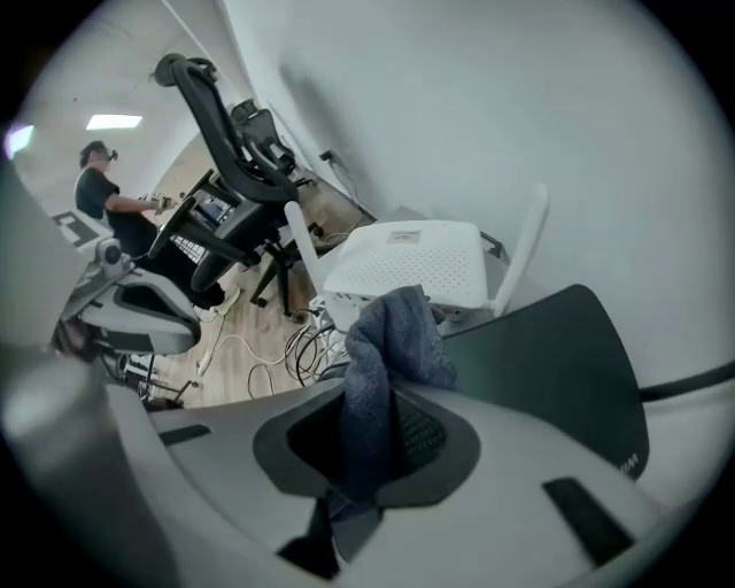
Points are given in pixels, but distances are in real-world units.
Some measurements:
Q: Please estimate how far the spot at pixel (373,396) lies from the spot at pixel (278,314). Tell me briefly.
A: roughly 94.3 cm
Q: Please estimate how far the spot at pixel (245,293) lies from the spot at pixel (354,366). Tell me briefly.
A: roughly 138.0 cm
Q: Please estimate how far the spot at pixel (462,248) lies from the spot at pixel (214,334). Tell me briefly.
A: roughly 158.7 cm
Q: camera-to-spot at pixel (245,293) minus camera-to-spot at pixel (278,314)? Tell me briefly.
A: 24.7 cm farther.
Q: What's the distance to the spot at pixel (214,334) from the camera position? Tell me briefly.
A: Roughly 103.3 cm from the viewpoint.
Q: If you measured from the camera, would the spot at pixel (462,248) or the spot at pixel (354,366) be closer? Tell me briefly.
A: The nearer one is the spot at pixel (354,366).
